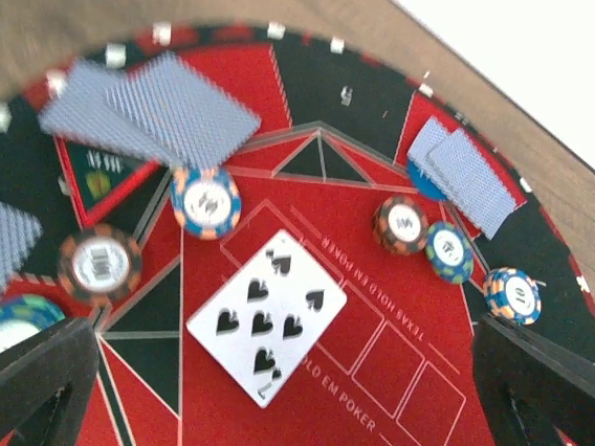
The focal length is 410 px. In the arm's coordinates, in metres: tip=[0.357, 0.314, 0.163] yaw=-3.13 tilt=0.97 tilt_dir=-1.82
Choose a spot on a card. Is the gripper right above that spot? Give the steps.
Card: at (263, 320)
Spot straight below the gripper: (187, 378)
Gap right in the image ~ 0.040 m
Gap up in the image ~ 0.032 m
Image right, in the arm's axes = (cos(yaw), sin(yaw)) = (cos(-3.13), sin(-3.13)) = (-1.000, -0.012)
Image up, in the arm's axes = (-sin(yaw), cos(yaw)) = (0.012, -1.000)
Move = gap right * image right + gap up * image up = 0.040 * (-1.000, -0.012) + 0.032 * (0.012, -1.000) = (-0.040, -0.032) m
Target = tip + move = (0.357, 0.314) + (-0.040, -0.032) = (0.317, 0.282) m
Distance to move = sqrt((-0.040)**2 + (-0.032)**2) = 0.051 m
Lined up (within 0.02 m)? 0.051 >= 0.02, so no
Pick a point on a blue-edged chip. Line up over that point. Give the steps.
Blue-edged chip: at (205, 195)
Spot straight below the gripper: (187, 378)
Gap right in the image ~ -0.003 m
Gap up in the image ~ 0.097 m
Image right, in the arm's axes = (cos(yaw), sin(yaw)) = (cos(-3.13), sin(-3.13)) = (-1.000, -0.012)
Image up, in the arm's axes = (-sin(yaw), cos(yaw)) = (0.012, -1.000)
Move = gap right * image right + gap up * image up = -0.003 * (-1.000, -0.012) + 0.097 * (0.012, -1.000) = (0.004, -0.097) m
Target = tip + move = (0.357, 0.314) + (0.004, -0.097) = (0.361, 0.217) m
Distance to move = sqrt(0.004**2 + (-0.097)**2) = 0.097 m
Lined up already (within 0.02 m)? 0.097 >= 0.02, so no
